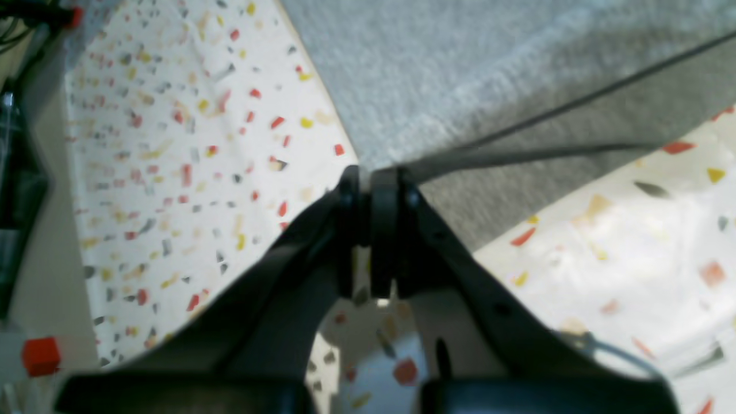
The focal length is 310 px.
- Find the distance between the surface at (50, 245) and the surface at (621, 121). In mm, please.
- 513 mm.
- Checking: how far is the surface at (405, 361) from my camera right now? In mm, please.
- 165 mm.
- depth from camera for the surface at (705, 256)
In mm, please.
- 120 mm.
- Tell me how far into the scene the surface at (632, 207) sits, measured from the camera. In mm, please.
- 132 mm.
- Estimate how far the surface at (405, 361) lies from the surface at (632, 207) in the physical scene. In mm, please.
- 128 mm.
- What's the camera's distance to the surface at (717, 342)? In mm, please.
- 116 mm.
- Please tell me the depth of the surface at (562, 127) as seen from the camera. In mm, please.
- 146 mm.
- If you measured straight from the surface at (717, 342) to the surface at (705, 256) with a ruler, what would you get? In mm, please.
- 33 mm.
